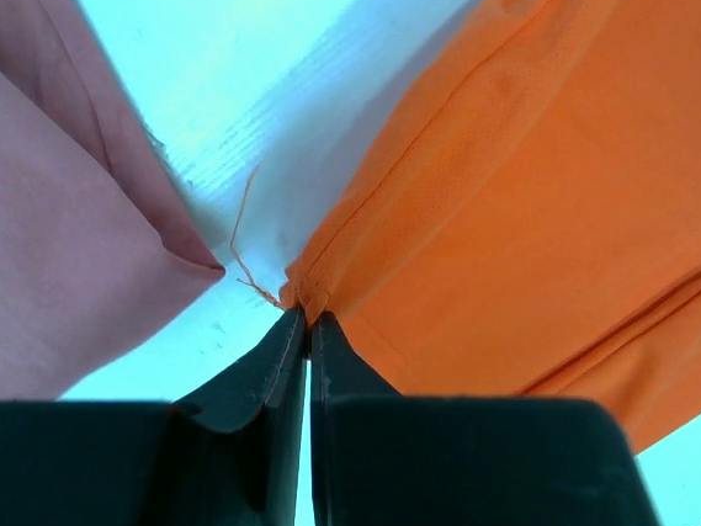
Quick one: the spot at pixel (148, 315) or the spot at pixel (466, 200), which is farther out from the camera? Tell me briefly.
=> I think the spot at pixel (466, 200).
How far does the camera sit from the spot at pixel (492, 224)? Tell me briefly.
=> Depth: 9.9 inches.
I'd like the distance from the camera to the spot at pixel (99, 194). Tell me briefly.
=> It's 6.7 inches away.
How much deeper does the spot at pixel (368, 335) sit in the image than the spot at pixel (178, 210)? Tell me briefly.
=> The gap is 1.7 inches.
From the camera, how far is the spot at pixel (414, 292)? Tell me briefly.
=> The depth is 10.0 inches.
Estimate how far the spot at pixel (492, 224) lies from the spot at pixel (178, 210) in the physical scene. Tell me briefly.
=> Roughly 6.1 inches in a straight line.
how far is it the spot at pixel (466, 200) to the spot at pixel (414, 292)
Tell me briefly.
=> Straight line: 2.1 inches.
